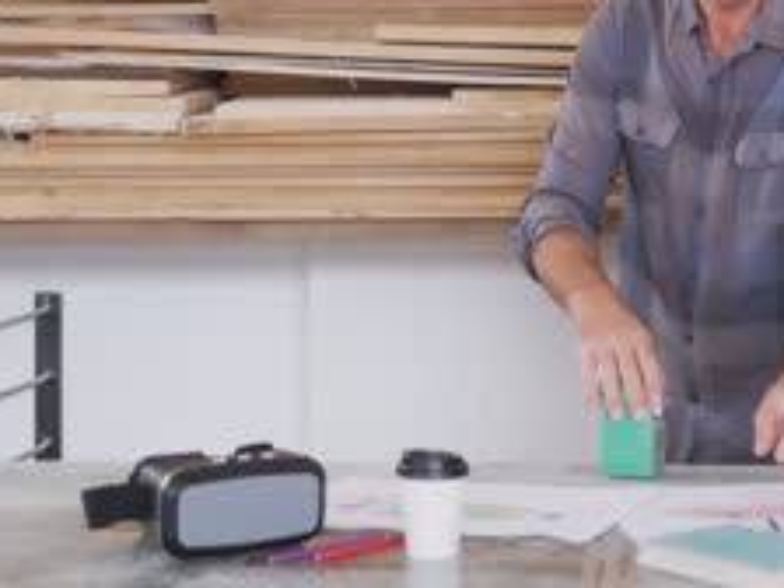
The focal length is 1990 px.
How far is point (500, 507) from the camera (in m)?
1.896
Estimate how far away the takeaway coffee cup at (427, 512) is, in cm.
170.5
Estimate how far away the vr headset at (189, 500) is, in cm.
172.4
